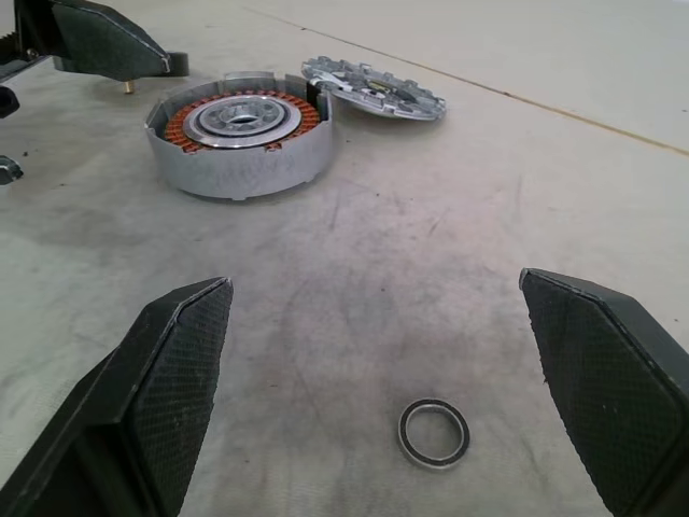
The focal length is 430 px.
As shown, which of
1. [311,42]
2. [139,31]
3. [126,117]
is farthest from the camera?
[311,42]

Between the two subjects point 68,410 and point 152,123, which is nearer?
point 68,410

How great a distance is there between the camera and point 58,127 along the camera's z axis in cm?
23.5

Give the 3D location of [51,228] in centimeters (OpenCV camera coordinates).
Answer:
(-11.7, -1.2, 17.1)

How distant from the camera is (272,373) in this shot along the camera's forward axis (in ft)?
0.42

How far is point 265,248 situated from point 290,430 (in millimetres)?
75

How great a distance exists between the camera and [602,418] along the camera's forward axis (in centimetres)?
7.0

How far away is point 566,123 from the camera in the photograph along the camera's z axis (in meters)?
0.24

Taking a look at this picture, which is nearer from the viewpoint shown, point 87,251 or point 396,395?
point 396,395

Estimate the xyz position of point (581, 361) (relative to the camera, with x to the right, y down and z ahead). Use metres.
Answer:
(0.044, 0.019, 0.076)

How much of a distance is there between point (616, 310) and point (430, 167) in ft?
0.49

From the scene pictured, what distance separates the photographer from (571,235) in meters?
0.17

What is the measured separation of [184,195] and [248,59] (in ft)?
0.54

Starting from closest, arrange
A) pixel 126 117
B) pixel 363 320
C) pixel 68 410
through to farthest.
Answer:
1. pixel 68 410
2. pixel 363 320
3. pixel 126 117

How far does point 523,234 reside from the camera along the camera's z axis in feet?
0.56

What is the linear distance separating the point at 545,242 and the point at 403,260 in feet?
0.19

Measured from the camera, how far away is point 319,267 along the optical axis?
160 mm

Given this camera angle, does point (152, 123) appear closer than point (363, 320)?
No

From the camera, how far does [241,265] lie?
0.16 metres

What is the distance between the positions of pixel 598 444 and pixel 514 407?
5.2 cm

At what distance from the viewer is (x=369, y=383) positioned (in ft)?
0.42

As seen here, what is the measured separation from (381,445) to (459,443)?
21mm

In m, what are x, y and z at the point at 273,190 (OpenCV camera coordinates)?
(-0.028, -0.030, 0.184)
